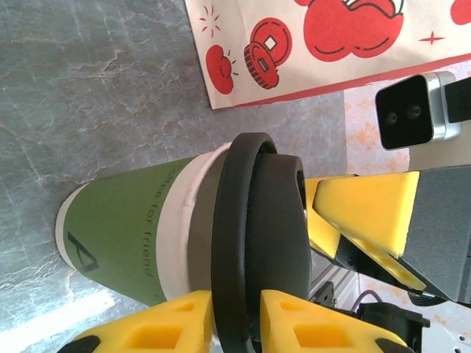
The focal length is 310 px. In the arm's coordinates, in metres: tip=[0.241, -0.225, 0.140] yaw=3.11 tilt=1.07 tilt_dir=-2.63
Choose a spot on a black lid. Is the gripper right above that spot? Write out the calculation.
Black lid: pixel (255, 235)
Where the gripper would land: (180, 292)
Error right in the image ≈ 0.006 m
Error up in the image ≈ 0.020 m
Image right, in the arm's axes = (cos(yaw), sin(yaw)) = (cos(3.11), sin(3.11)) = (-1.000, 0.032)
Image up, in the arm's axes = (-sin(yaw), cos(yaw)) = (-0.032, -1.000)
Move = error right × image right + error up × image up = 0.006 × (-1.000, 0.032) + 0.020 × (-0.032, -1.000) = (-0.007, -0.020) m
Goal = tip + move = (0.241, -0.225) + (-0.007, -0.020) = (0.234, -0.245) m
Length of the move = √((-0.007)² + (-0.020)²) = 0.021 m
Lined up (within 0.02 m)? 0.021 ≥ 0.02, so no
